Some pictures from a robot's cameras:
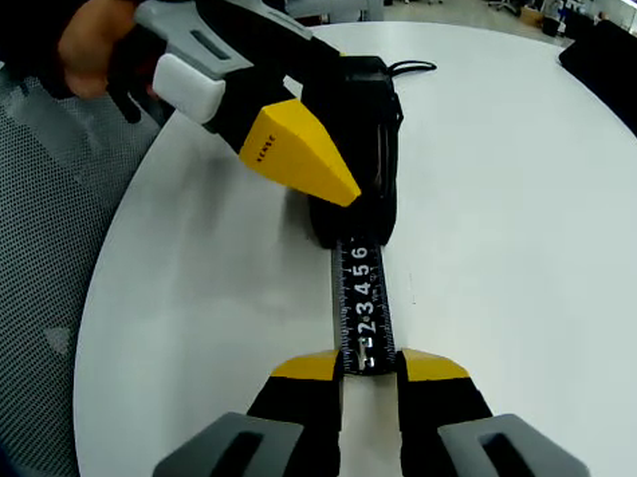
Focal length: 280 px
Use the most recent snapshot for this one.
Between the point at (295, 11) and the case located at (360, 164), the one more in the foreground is the case located at (360, 164).
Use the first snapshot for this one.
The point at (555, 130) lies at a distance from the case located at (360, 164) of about 227 mm.
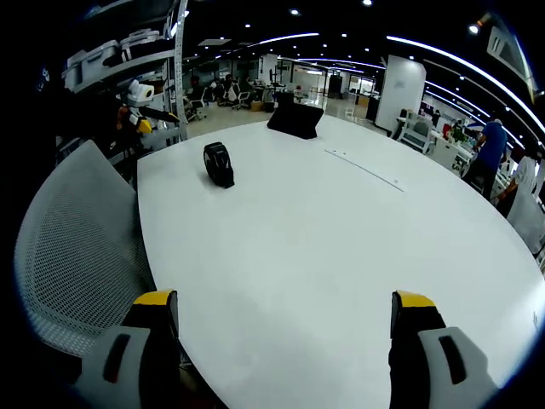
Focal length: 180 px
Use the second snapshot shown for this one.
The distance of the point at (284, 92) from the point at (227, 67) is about 2448 mm.
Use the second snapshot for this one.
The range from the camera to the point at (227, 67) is 4552 mm.
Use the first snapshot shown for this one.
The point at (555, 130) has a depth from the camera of 187 mm.
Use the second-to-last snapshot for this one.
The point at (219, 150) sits 227 mm from the camera.
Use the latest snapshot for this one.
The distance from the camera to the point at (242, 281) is 228 mm.
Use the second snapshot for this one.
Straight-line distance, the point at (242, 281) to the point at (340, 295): 134 mm.
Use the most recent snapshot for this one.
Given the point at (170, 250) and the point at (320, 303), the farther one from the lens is the point at (170, 250).
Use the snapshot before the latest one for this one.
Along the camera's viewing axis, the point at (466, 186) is 168 mm out.
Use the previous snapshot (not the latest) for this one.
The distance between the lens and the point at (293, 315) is 143 mm.
